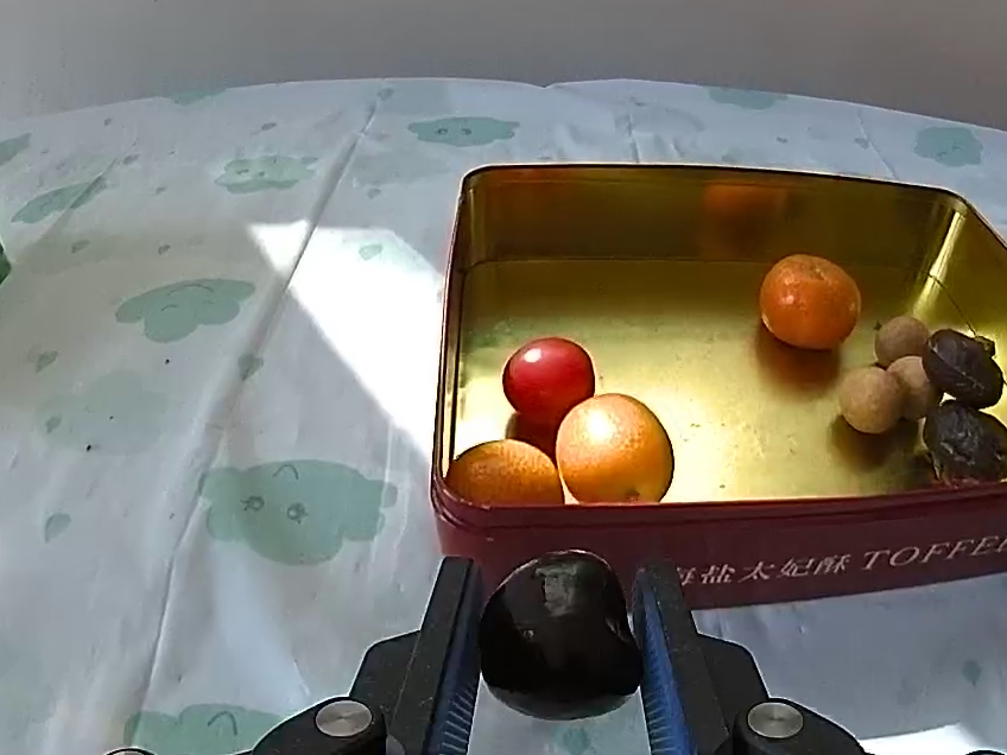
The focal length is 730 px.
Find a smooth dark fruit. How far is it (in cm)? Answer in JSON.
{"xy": [963, 370], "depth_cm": 22.1}
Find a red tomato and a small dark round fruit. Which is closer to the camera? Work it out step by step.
Red tomato: pixel (548, 375), depth ≈ 24.1 cm
Small dark round fruit: pixel (561, 654), depth ≈ 10.4 cm
Compare the depths: 10.4 < 24.1
Answer: small dark round fruit
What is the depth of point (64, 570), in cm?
20.1
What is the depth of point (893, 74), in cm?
58.4
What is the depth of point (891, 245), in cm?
32.8
